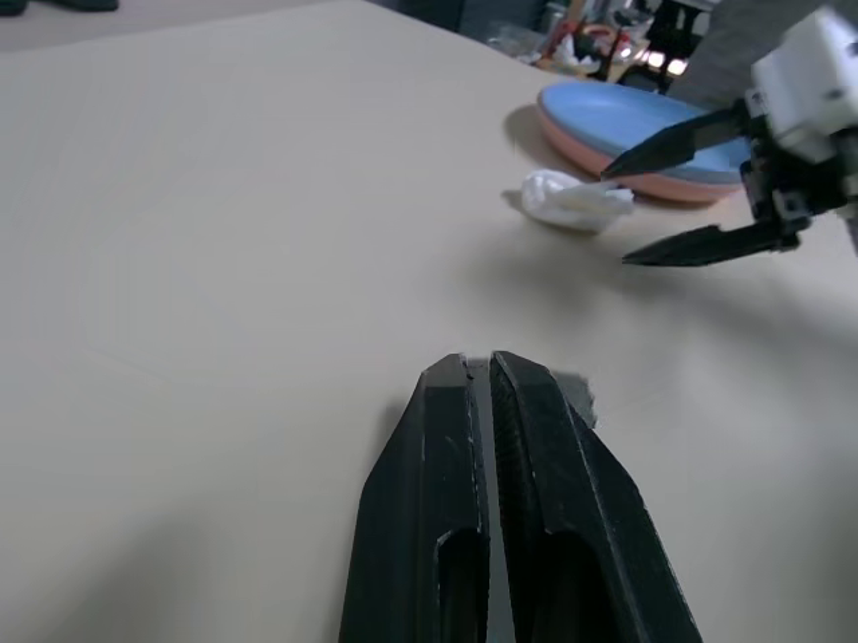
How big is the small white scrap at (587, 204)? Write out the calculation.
Real size ≈ 6.7 cm
Opposite edges: (522, 192), (629, 213)
Apparent size = √((629 − 522)² + (213 − 192)²) = 109 px
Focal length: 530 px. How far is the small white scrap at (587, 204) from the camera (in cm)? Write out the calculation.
Distance = focal length × real size / apparent size = 530 × 6.7 / 109 = 32.6 cm
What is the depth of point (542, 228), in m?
0.33
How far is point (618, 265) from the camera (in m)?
0.31
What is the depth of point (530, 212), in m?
0.34
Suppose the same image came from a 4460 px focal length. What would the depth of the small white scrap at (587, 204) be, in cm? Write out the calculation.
Distance = focal length × real size / apparent size = 4460 × 6.7 / 109 = 274.1 cm
